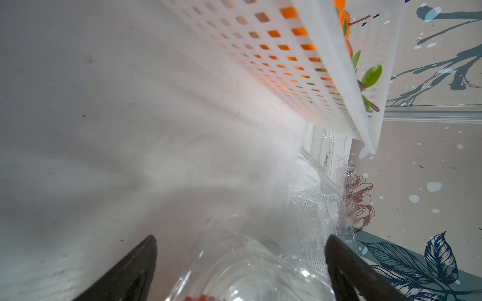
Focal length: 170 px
**How does the arm need to move the fingertips, in the gripper frame, to reach the container @ [282, 38]?**
right: 0.020m / up: 0.095m / forward: 0.033m

